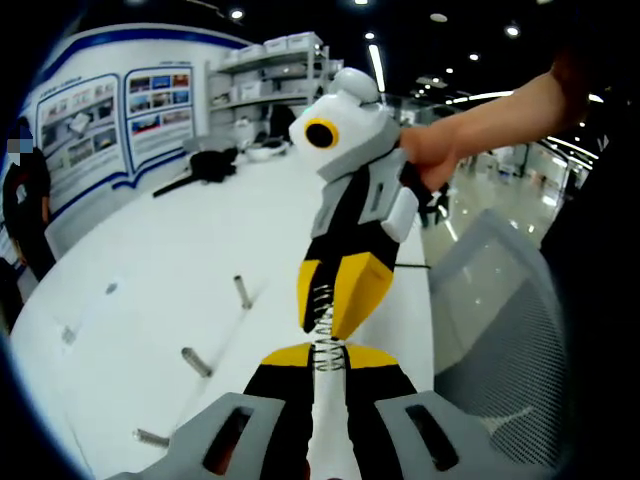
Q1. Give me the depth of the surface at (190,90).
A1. I'd say 64.3in.

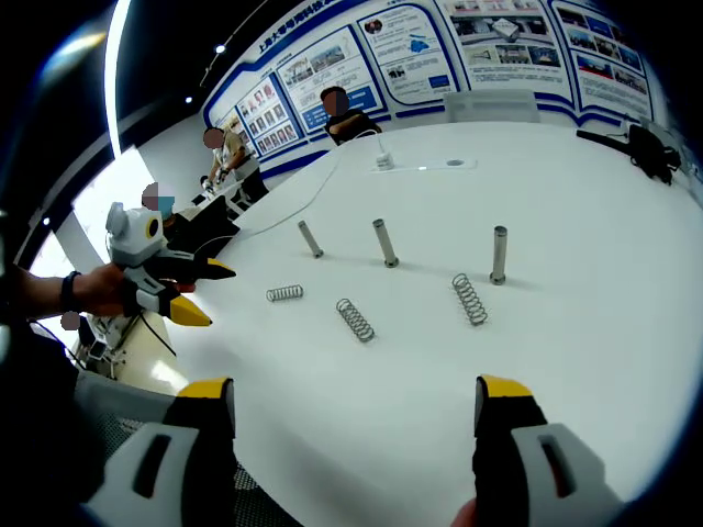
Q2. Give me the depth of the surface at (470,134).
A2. I'd say 23.2in.

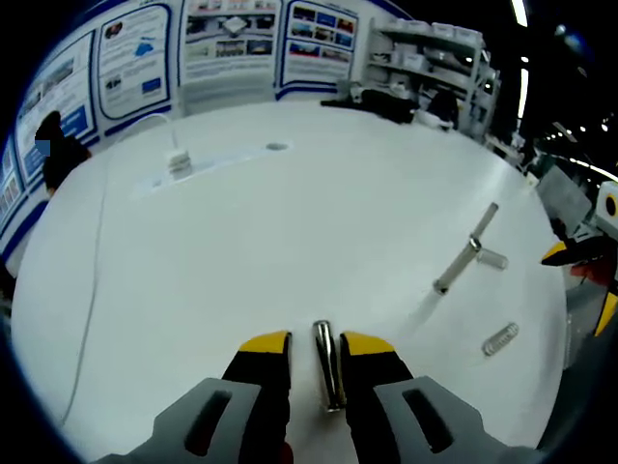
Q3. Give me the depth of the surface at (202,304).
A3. I'd say 5.1in.

